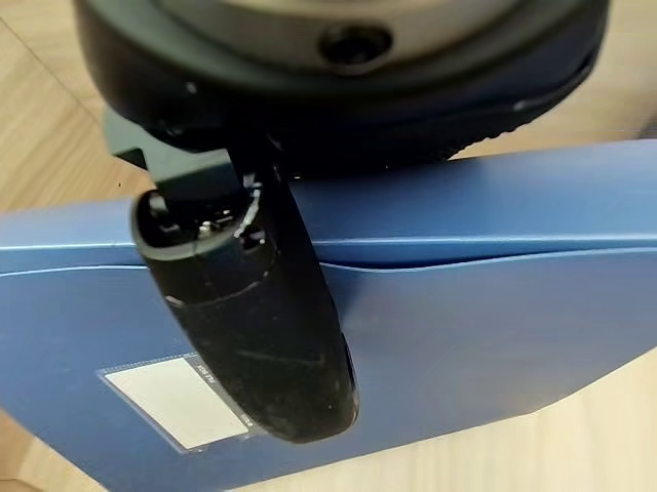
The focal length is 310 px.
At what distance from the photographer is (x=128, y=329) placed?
0.325 feet

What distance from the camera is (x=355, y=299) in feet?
0.295

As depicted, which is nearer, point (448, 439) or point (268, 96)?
point (268, 96)

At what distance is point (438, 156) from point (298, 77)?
0.160ft

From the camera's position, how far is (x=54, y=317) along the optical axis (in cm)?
9.4

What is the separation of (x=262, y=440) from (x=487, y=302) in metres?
0.143

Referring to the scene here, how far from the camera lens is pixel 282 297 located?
0.201 ft

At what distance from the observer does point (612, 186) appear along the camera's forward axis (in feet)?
0.297

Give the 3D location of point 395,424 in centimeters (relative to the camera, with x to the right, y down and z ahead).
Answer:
(3.8, 9.5, 17.5)

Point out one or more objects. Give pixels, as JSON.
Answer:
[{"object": "blue folder", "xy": [462, 298]}]

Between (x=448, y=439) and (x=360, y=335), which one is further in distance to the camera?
(x=448, y=439)

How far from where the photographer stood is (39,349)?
0.104m

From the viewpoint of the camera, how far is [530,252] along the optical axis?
0.085m

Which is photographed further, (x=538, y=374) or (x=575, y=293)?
(x=538, y=374)

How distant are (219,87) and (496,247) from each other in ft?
0.243

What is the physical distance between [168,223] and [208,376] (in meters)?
0.089

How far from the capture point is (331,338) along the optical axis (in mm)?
72

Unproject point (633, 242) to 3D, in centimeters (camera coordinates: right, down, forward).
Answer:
(8.2, -0.4, 8.3)
